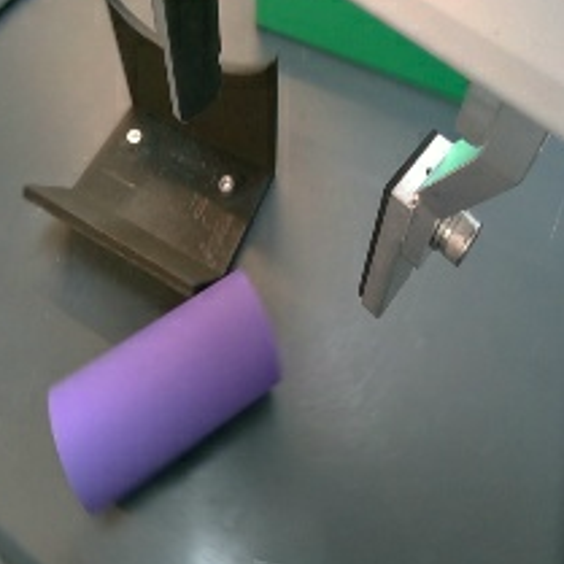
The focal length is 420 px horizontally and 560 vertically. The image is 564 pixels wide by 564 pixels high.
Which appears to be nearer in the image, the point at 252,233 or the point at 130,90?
the point at 252,233

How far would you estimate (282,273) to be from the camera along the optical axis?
10.46 inches

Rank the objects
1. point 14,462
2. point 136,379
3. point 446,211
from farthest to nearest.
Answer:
point 14,462 → point 136,379 → point 446,211

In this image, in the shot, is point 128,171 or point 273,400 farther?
point 128,171

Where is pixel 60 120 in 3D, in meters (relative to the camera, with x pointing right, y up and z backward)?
(-0.171, 0.094, -0.313)

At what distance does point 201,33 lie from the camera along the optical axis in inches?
6.03

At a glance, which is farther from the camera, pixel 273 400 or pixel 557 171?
pixel 557 171

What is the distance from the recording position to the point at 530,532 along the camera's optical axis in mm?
213

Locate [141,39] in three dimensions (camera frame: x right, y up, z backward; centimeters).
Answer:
(-9.1, 11.8, -26.4)

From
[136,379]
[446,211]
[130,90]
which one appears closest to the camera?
[446,211]

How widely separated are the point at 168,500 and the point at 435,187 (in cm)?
17.7

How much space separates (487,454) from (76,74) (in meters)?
0.355

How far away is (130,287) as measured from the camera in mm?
258

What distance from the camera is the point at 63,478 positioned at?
0.703 ft

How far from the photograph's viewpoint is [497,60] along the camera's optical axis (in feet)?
0.213

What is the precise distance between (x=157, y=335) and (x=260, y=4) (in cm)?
24.9

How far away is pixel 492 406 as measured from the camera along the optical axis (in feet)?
0.778

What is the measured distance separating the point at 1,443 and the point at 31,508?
0.034 metres

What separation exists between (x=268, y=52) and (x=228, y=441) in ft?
0.796

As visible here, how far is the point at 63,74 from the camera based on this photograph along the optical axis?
333 millimetres

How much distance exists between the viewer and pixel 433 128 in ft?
1.045

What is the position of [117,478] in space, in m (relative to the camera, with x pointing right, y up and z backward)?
(-0.072, -0.065, -0.183)

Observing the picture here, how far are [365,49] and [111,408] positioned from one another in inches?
10.85
